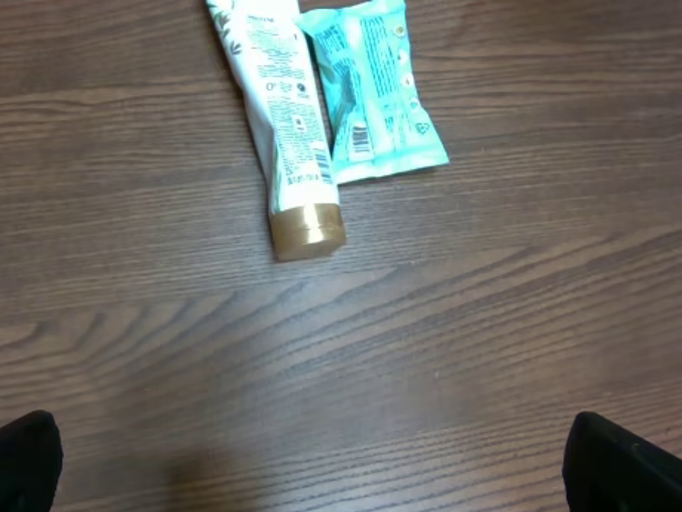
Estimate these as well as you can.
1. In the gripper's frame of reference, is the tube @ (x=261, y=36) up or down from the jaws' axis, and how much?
Up by 7.0 cm.
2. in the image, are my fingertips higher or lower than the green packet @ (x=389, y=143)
Lower.
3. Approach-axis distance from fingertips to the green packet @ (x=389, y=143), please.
27.4 cm.
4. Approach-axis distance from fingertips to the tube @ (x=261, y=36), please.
29.5 cm.
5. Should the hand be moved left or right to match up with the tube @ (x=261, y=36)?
Left.
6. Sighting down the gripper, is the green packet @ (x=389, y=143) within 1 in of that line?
No.
